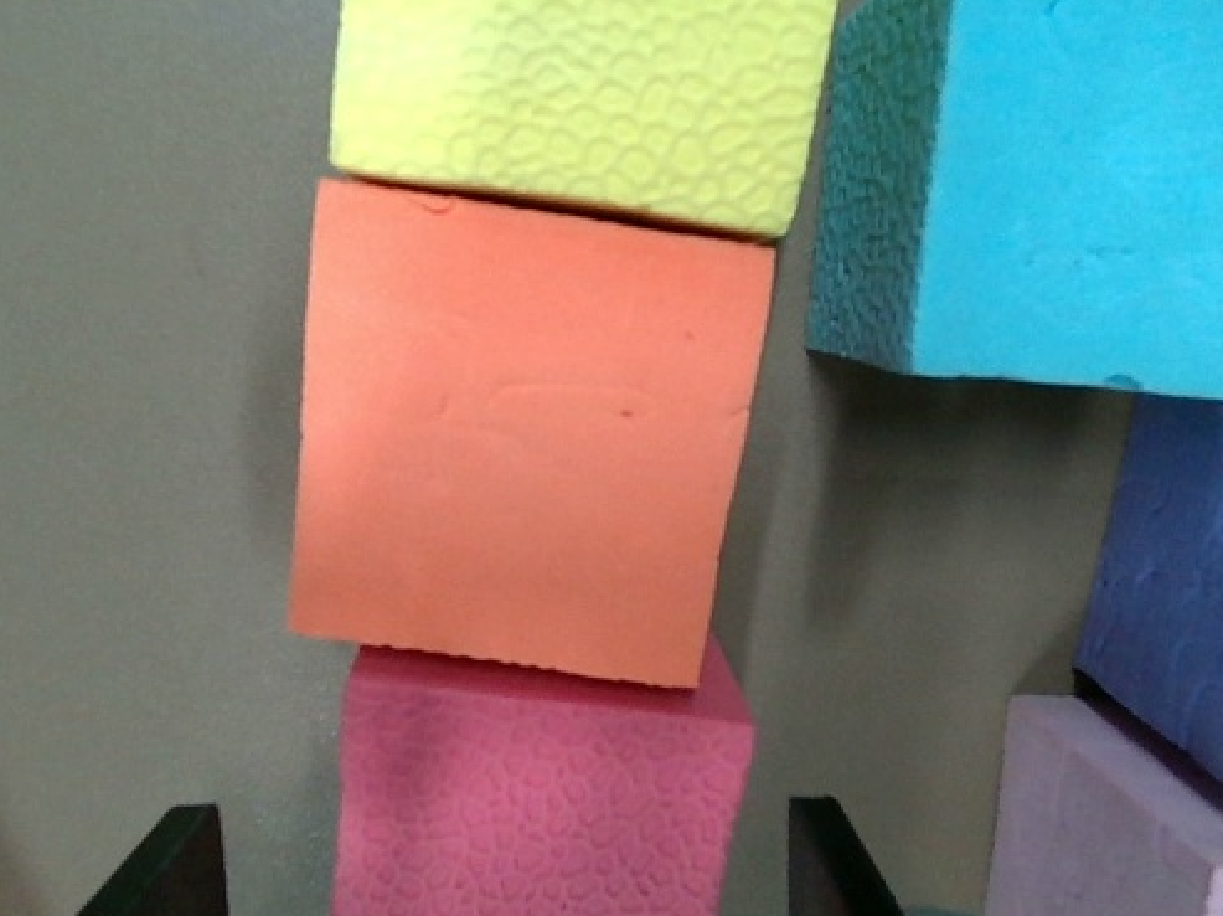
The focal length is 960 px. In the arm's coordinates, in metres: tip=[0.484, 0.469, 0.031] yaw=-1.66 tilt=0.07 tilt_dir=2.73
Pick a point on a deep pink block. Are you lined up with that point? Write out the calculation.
Deep pink block: pixel (537, 820)
Where the gripper would land: (510, 815)
Error right in the picture ≈ 0.006 m
Error up in the picture ≈ 0.019 m
Picture right, in the arm's axes = (cos(yaw), sin(yaw)) = (cos(-1.66), sin(-1.66)) = (-0.089, -0.996)
Picture up, in the arm's axes = (-sin(yaw), cos(yaw)) = (0.996, -0.089)
Move = error right × picture right + error up × picture up = 0.006 × (-0.089, -0.996) + 0.019 × (0.996, -0.089) = (0.018, -0.008) m
Target = tip + move = (0.484, 0.469) + (0.018, -0.008) = (0.502, 0.461) m
Length of the move = √(0.018² + (-0.008)²) = 0.01970 m
Lined up (within 0.02 m)? 0.01970 < 0.02, so yes
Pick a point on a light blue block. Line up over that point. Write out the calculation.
Light blue block: pixel (1095, 182)
Where the gripper would land: (510, 815)
Error right in the picture ≈ 0.079 m
Error up in the picture ≈ 0.100 m
Picture right, in the arm's axes = (cos(yaw), sin(yaw)) = (cos(-1.66), sin(-1.66)) = (-0.089, -0.996)
Picture up, in the arm's axes = (-sin(yaw), cos(yaw)) = (0.996, -0.089)
Move = error right × picture right + error up × picture up = 0.079 × (-0.089, -0.996) + 0.100 × (0.996, -0.089) = (0.093, -0.088) m
Target = tip + move = (0.484, 0.469) + (0.093, -0.088) = (0.577, 0.381) m
Length of the move = √(0.093² + (-0.088)²) = 0.128 m
Already lined up (within 0.02 m)? 0.128 ≥ 0.02, so no
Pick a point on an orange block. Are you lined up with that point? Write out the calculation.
Orange block: pixel (532, 376)
Where the gripper would land: (510, 815)
Error right in the picture ≈ 0.007 m
Error up in the picture ≈ 0.078 m
Picture right, in the arm's axes = (cos(yaw), sin(yaw)) = (cos(-1.66), sin(-1.66)) = (-0.089, -0.996)
Picture up, in the arm's axes = (-sin(yaw), cos(yaw)) = (0.996, -0.089)
Move = error right × picture right + error up × picture up = 0.007 × (-0.089, -0.996) + 0.078 × (0.996, -0.089) = (0.077, -0.014) m
Target = tip + move = (0.484, 0.469) + (0.077, -0.014) = (0.561, 0.455) m
Length of the move = √(0.077² + (-0.014)²) = 0.078 m
Lined up (within 0.02 m)? 0.078 ≥ 0.02, so no
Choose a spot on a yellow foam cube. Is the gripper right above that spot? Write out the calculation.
Yellow foam cube: pixel (599, 38)
Where the gripper would land: (510, 815)
Error right in the picture ≈ 0.016 m
Error up in the picture ≈ 0.117 m
Picture right, in the arm's axes = (cos(yaw), sin(yaw)) = (cos(-1.66), sin(-1.66)) = (-0.089, -0.996)
Picture up, in the arm's axes = (-sin(yaw), cos(yaw)) = (0.996, -0.089)
Move = error right × picture right + error up × picture up = 0.016 × (-0.089, -0.996) + 0.117 × (0.996, -0.089) = (0.115, -0.026) m
Target = tip + move = (0.484, 0.469) + (0.115, -0.026) = (0.599, 0.443) m
Length of the move = √(0.115² + (-0.026)²) = 0.118 m
Lined up (within 0.02 m)? 0.118 ≥ 0.02, so no
